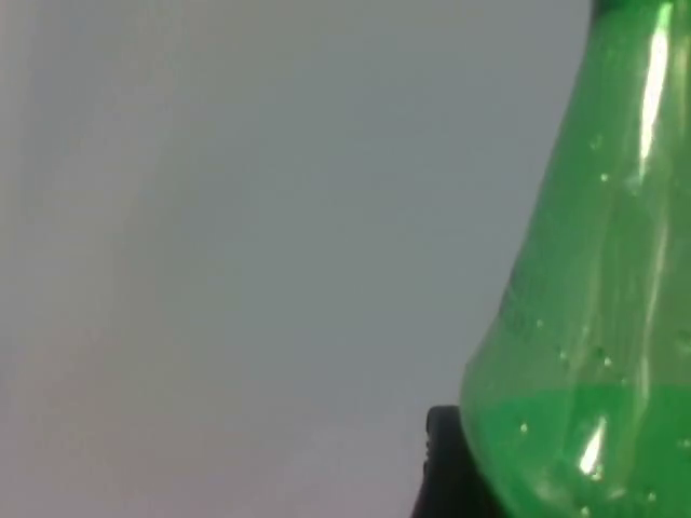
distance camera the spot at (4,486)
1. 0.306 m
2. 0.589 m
1.
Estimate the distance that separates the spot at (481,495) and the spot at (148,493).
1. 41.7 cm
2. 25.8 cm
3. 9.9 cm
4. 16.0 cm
2.
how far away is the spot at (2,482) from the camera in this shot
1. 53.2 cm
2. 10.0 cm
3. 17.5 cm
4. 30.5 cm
4.
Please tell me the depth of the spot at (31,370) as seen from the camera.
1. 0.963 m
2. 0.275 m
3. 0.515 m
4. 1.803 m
2.
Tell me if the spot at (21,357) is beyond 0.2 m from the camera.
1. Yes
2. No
1.
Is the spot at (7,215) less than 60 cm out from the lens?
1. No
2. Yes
2.
